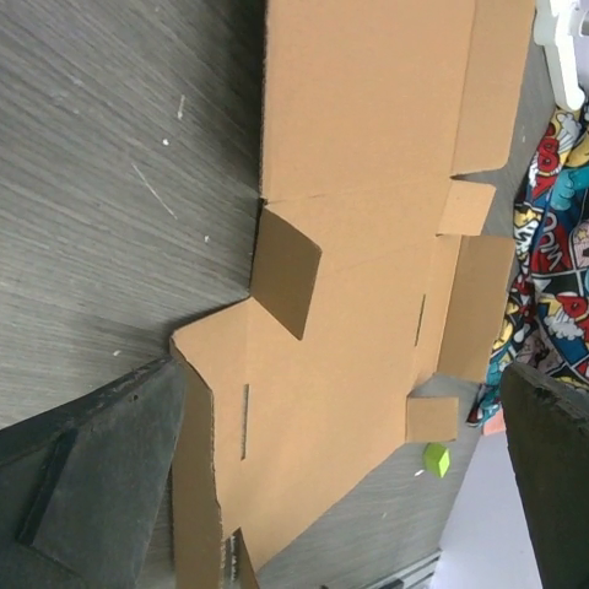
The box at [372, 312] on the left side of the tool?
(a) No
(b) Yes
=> a
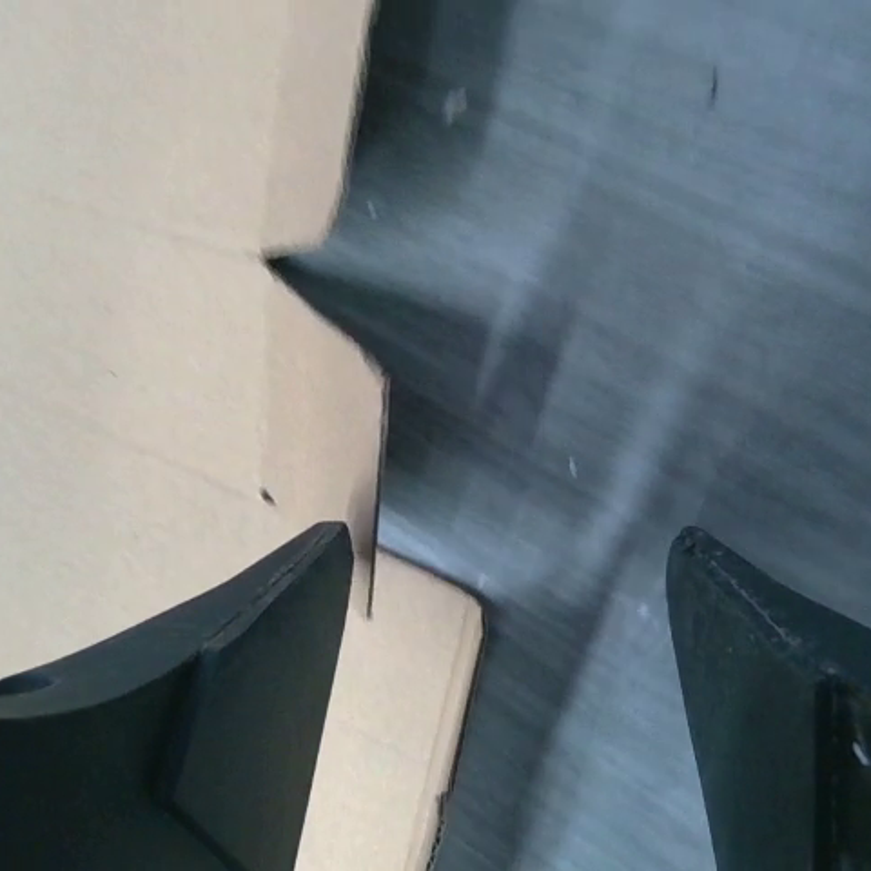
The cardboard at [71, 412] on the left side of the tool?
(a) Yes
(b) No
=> a
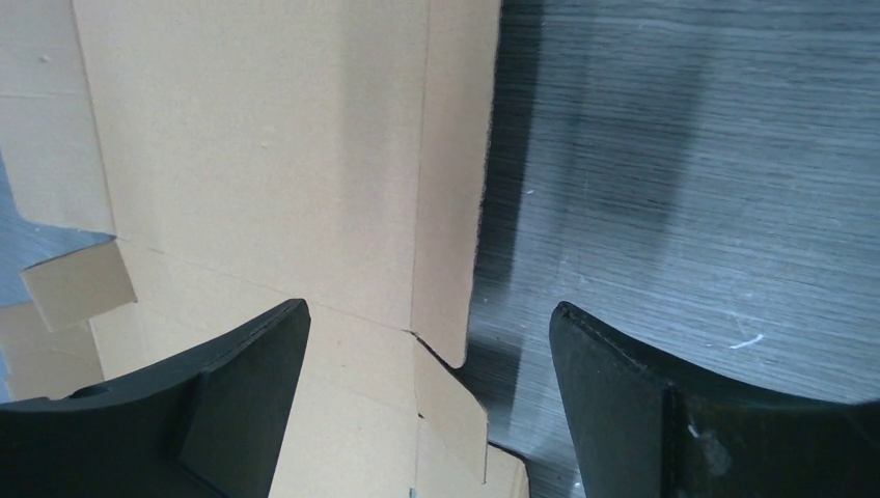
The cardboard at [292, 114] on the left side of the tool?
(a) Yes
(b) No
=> a
